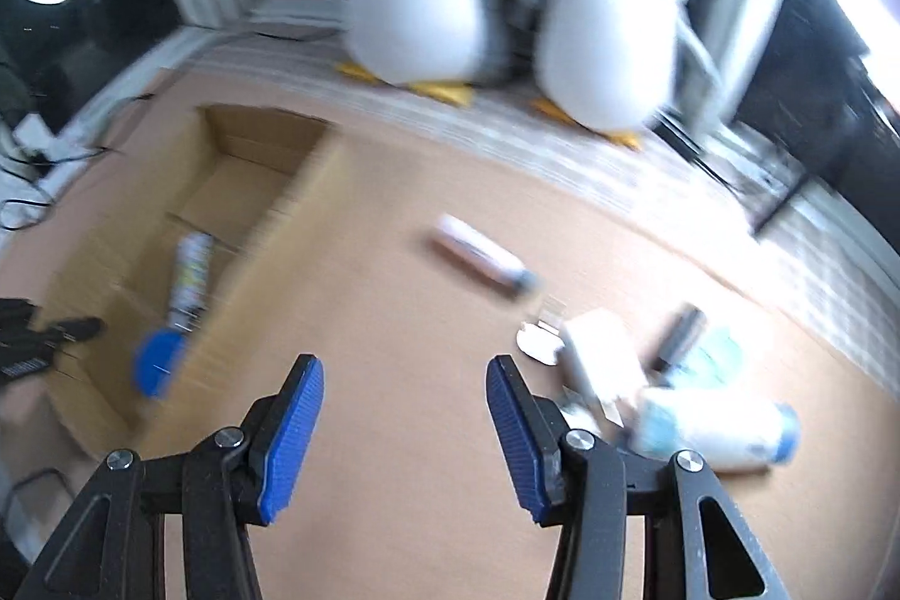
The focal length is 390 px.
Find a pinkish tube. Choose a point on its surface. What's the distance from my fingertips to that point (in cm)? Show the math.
Where the fingertips would meet: pixel (406, 371), depth ~ 12.9 cm
Pinkish tube: pixel (481, 256), depth ~ 24.3 cm
Forward = object depth - fingertip depth = 24.3 - 12.9 = 11.4 cm
Right of the fingertips ~ 4.8 cm
Down from the fingertips ~ -4.2 cm
Total distance = sqrt(forward**2 + right**2 + down**2) = sqrt(11.4**2 + 4.8**2 + (-4.2)**2) = 13.1 cm
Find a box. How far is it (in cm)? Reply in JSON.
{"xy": [251, 180], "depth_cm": 31.2}
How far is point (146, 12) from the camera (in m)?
0.44
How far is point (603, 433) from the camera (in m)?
0.19
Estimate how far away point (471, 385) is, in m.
0.22
